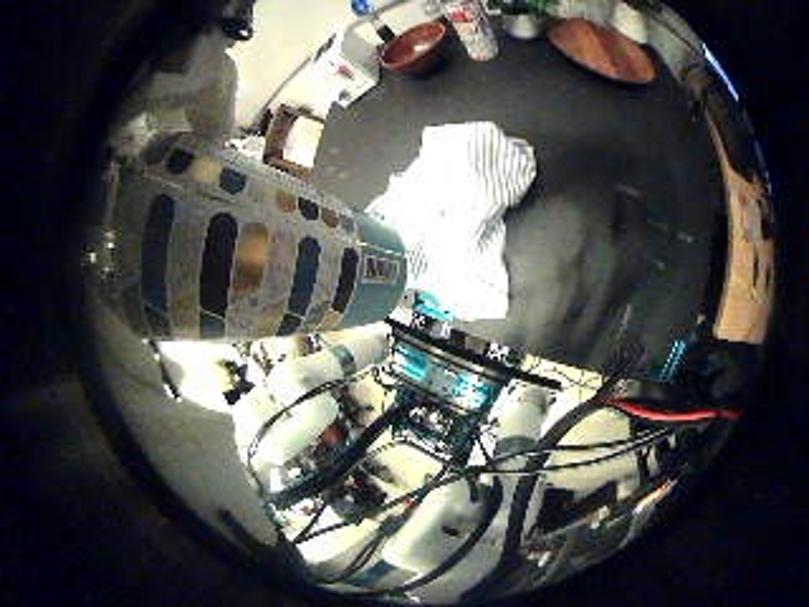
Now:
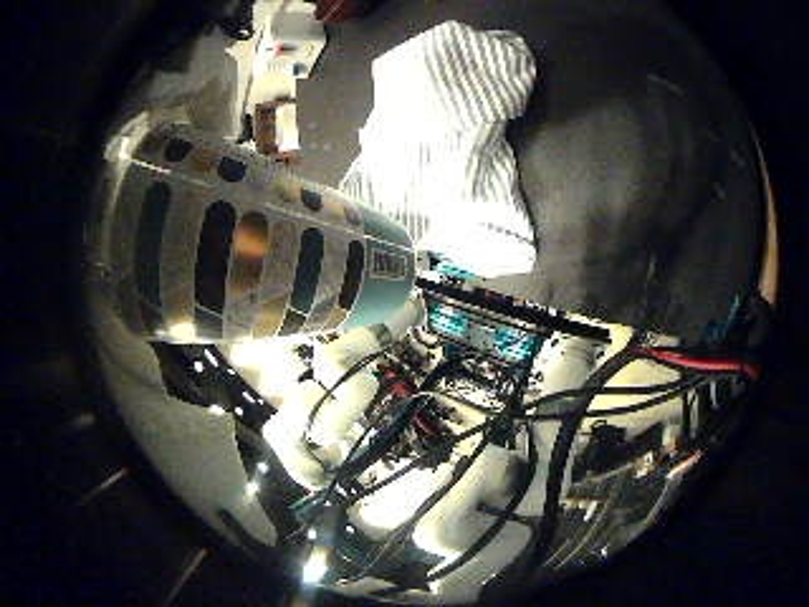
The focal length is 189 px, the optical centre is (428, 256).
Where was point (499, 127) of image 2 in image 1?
[501, 210]
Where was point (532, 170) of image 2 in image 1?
[516, 244]
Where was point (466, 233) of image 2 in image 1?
[458, 280]
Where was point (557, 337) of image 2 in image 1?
[514, 385]
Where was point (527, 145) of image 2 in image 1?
[515, 226]
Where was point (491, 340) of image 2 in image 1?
[451, 385]
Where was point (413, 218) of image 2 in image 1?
[417, 259]
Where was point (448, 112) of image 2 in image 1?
[471, 189]
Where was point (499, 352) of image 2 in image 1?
[456, 398]
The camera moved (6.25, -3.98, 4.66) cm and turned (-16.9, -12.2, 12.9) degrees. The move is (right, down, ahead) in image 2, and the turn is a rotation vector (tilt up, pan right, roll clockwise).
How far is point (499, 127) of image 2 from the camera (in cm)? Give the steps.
Match in image 1: (501, 210)
Lens distortion: too large to triangulate
Estimated depth: about 16.0 cm
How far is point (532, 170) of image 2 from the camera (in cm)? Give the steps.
Match in image 1: (516, 244)
Lens distortion: too large to triangulate
Estimated depth: about 19.9 cm
